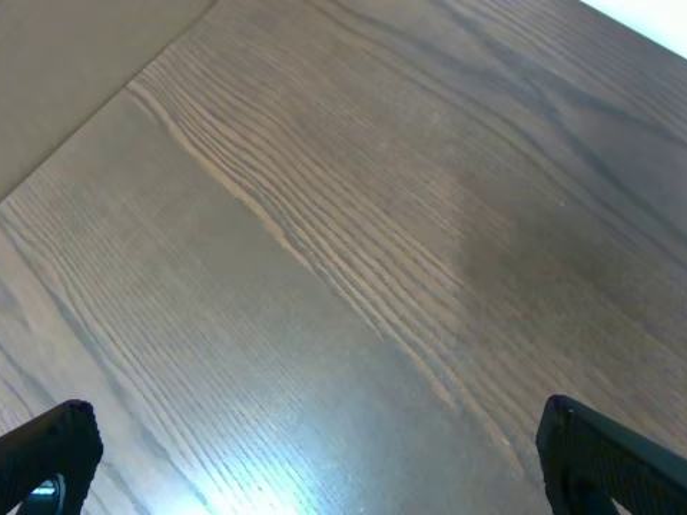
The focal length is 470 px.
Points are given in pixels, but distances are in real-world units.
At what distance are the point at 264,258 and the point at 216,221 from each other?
0.06 meters

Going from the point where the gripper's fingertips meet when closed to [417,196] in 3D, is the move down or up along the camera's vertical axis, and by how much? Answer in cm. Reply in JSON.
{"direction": "up", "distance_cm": 8.7}

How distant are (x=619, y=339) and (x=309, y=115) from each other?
12.66 inches

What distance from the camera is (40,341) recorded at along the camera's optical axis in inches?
16.17

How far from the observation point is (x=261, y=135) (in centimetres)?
44.7

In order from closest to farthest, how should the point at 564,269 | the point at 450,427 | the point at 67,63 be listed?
the point at 450,427
the point at 564,269
the point at 67,63

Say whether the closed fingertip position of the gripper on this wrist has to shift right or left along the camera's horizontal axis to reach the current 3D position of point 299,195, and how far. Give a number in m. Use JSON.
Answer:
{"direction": "left", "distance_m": 0.032}

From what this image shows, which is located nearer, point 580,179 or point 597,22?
point 580,179

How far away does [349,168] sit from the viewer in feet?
1.40

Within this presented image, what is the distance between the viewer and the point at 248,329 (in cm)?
39.4

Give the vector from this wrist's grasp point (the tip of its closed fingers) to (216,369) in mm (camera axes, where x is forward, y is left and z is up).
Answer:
(292, 100, -61)

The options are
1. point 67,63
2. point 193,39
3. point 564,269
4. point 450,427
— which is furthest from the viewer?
point 193,39

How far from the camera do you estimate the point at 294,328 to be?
0.39m

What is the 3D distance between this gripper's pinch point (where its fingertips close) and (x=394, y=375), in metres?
0.29

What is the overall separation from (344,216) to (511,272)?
0.478 ft

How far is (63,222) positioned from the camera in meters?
0.44

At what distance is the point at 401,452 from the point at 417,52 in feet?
1.18

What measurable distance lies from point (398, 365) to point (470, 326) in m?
0.06

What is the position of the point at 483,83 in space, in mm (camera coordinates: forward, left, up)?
(435, -126, 159)

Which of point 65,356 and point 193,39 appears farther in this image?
point 193,39

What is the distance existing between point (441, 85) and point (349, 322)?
0.24m

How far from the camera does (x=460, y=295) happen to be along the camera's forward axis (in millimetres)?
384

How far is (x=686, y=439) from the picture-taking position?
13.36 inches

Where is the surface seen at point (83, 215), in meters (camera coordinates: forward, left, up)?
(0.443, 0.259, 0.042)

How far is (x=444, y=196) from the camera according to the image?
40.9 cm

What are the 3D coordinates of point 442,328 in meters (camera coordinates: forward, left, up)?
(0.378, -0.078, -0.057)

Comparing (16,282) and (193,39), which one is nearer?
(16,282)
